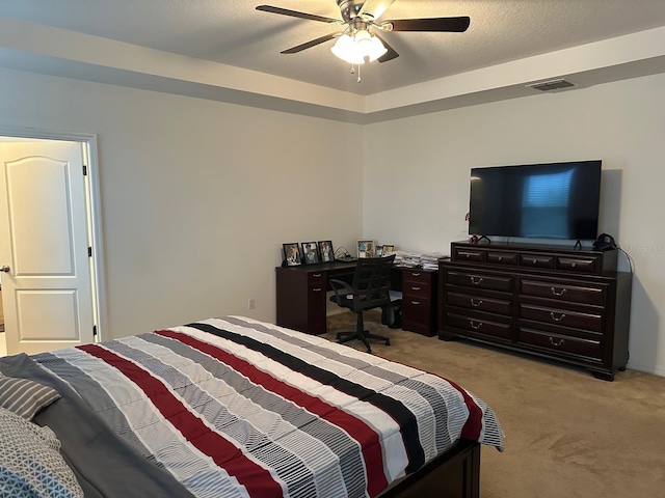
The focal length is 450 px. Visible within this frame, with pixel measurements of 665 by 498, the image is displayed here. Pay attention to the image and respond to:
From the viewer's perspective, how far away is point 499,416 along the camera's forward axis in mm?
3008

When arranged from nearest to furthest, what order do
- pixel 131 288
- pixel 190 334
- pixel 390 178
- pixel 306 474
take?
1. pixel 306 474
2. pixel 190 334
3. pixel 131 288
4. pixel 390 178

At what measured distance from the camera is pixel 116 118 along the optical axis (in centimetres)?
388

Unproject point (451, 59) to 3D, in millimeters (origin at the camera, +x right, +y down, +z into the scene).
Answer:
(1023, -1631, 3848)

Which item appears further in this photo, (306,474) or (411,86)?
(411,86)

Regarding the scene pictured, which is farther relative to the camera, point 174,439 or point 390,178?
point 390,178

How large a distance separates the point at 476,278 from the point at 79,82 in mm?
3898

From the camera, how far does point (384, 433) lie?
1.55 m

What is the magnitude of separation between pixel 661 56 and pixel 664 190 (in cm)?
106

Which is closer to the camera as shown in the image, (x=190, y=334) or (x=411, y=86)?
(x=190, y=334)

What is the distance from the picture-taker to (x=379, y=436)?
60.2 inches

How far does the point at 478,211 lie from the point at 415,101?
132 cm

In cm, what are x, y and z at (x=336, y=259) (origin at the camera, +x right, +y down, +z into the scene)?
(5, 14, 556)

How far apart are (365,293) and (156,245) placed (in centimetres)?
201

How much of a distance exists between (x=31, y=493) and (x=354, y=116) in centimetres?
493

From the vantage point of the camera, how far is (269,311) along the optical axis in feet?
16.6

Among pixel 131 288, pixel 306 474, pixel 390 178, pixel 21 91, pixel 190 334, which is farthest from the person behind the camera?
pixel 390 178

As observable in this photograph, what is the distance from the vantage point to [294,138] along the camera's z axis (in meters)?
5.12

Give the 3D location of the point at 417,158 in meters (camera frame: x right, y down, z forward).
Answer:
(1.01, -1.08, 5.32)

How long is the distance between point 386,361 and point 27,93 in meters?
3.39

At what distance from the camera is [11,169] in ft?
12.4

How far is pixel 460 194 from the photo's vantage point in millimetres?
4949

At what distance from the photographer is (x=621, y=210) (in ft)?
12.6
